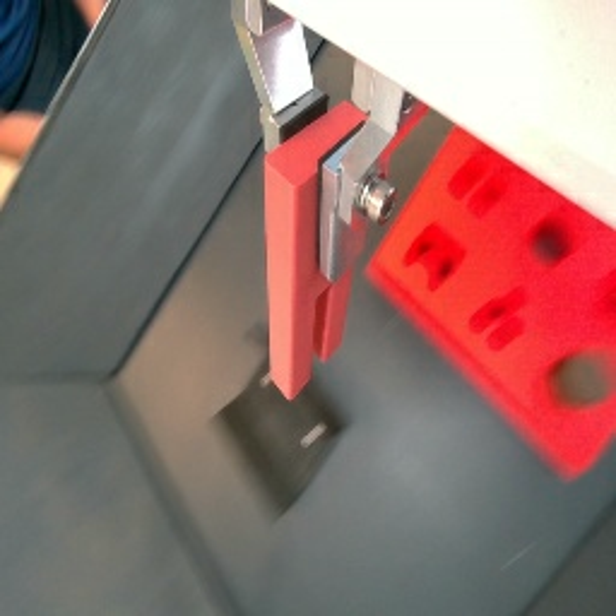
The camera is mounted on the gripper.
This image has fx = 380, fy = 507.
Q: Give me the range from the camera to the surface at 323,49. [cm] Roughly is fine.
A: Looking through the camera, the surface at 323,49 is about 50 cm away.
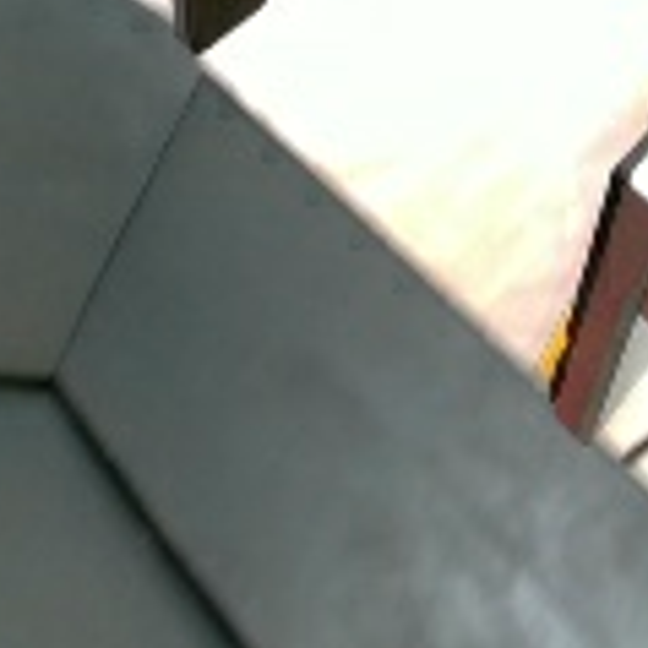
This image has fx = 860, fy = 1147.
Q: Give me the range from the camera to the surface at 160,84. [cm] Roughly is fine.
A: Looking through the camera, the surface at 160,84 is about 59 cm away.
